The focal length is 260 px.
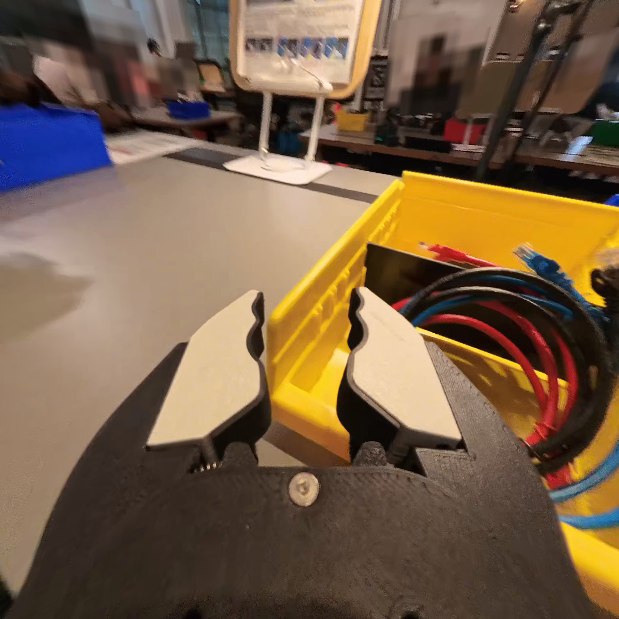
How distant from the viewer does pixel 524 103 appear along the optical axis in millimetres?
1484

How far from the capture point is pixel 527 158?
1265mm

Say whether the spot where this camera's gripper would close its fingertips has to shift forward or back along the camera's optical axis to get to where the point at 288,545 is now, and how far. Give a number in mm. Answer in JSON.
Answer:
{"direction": "back", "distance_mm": 101}

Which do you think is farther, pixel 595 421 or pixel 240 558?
pixel 595 421

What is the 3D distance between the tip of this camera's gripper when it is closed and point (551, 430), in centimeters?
16.6

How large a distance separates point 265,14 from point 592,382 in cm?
78.4

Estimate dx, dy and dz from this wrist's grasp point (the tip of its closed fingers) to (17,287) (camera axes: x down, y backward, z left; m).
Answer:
(-0.016, -0.152, 0.332)

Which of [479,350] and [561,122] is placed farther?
[561,122]

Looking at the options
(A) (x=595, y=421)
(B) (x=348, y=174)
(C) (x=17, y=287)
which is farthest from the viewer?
(B) (x=348, y=174)

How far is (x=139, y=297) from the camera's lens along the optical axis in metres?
0.29

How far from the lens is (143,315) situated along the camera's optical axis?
27.0 centimetres

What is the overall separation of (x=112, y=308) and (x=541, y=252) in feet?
1.53

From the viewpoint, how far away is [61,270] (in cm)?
32.3

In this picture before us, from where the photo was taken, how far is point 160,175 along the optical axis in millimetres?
589

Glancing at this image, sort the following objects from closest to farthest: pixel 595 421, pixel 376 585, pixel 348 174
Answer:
pixel 376 585 → pixel 595 421 → pixel 348 174

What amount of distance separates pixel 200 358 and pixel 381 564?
69 millimetres

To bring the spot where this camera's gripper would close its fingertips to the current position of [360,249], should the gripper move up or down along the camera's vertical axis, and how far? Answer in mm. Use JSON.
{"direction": "up", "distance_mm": 43}

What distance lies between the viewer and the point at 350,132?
5.938 ft

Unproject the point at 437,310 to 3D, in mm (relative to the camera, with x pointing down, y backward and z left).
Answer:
(1, -191, -94)

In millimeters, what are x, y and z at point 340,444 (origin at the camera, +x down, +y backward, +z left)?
(73, -141, -17)

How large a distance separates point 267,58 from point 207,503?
0.77 meters

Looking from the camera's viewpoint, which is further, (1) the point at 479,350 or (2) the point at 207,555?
(1) the point at 479,350

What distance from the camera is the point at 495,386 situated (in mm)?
215

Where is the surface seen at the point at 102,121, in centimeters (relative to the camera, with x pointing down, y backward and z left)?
(-132.1, -182.7, 145.5)

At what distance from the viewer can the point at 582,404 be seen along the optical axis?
14.4cm

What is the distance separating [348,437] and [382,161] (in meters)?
1.87

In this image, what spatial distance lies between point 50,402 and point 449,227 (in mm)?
420
